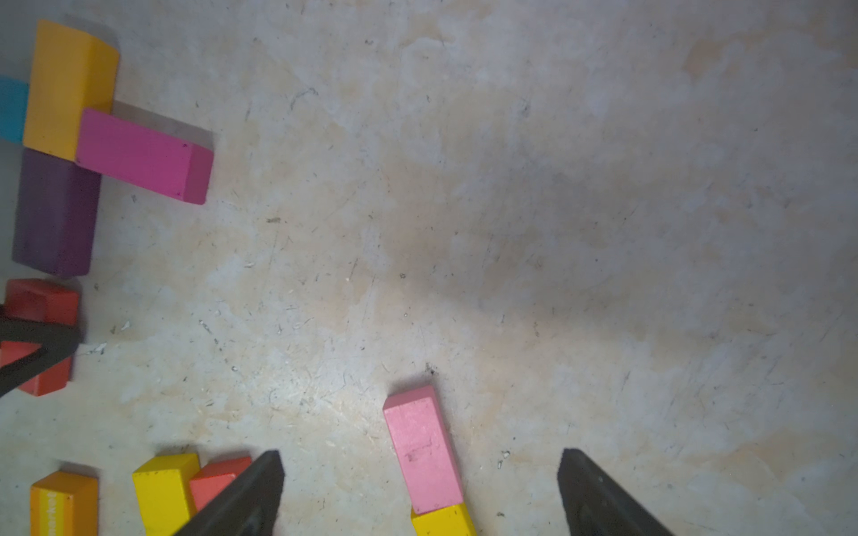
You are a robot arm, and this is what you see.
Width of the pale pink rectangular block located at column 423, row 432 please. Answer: 29 millimeters.
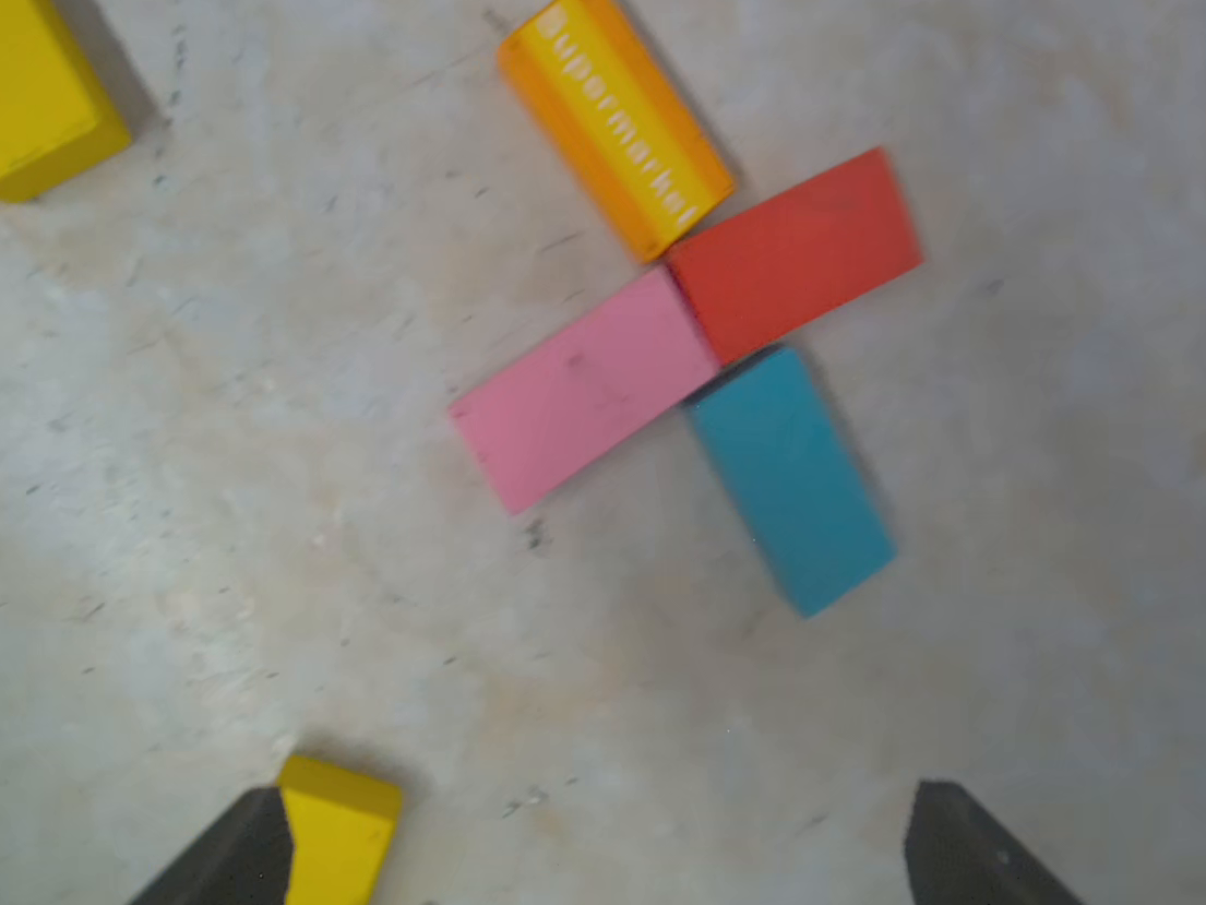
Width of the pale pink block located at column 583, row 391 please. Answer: 28 millimeters.
